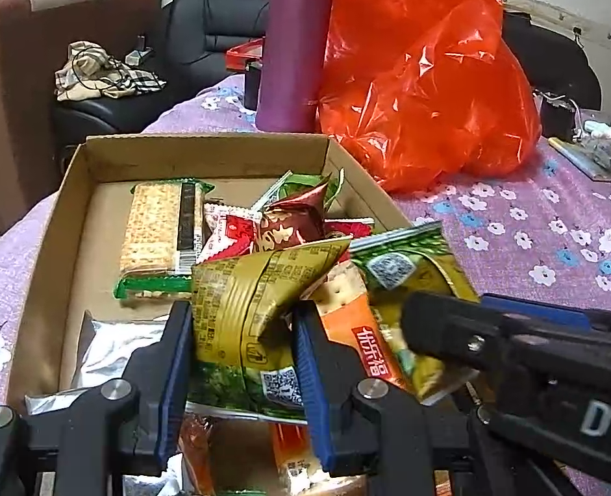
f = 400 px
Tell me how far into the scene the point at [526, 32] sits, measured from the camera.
1.270 metres
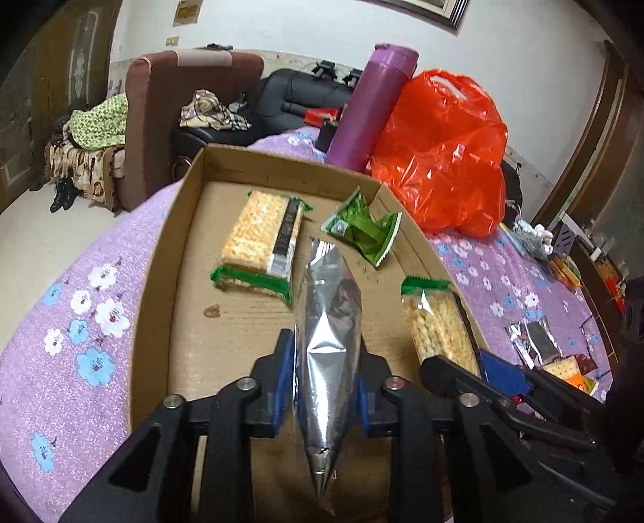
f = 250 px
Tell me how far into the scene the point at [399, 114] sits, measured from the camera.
0.333 metres
